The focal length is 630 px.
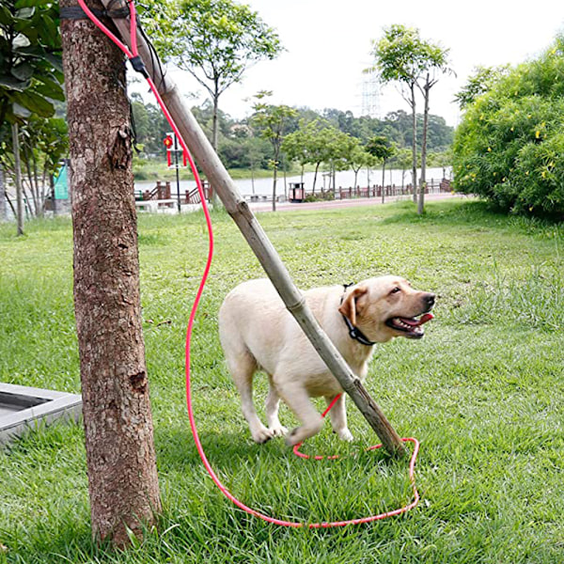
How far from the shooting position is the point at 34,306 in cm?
674

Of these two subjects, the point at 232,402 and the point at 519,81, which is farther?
the point at 519,81

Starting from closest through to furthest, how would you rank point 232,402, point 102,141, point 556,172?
point 102,141
point 232,402
point 556,172

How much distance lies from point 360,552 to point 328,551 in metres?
0.12

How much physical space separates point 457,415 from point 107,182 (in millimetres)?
2561

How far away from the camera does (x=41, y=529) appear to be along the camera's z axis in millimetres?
2428

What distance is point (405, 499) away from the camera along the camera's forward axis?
2518 millimetres

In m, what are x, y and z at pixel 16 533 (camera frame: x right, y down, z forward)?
(-1.01, 0.96, 2.42)

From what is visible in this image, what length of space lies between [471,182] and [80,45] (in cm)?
1218

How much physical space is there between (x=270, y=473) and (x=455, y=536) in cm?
76

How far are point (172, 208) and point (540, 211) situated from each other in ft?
72.1

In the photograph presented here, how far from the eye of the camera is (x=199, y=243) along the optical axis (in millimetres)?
12203

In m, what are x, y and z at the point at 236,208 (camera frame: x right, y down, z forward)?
(-0.17, -0.28, 2.36)

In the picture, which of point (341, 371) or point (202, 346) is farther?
point (202, 346)

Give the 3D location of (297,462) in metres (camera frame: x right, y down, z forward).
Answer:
(0.07, 0.82, 2.87)

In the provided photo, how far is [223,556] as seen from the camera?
7.23ft

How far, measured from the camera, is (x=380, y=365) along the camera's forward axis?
4898mm

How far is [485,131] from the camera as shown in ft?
44.1

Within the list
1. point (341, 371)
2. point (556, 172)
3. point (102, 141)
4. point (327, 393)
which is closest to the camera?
point (102, 141)

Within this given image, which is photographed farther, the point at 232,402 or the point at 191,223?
the point at 191,223

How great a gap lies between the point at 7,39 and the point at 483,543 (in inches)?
203

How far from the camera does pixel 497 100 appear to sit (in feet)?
45.2

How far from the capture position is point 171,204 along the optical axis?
3288 centimetres
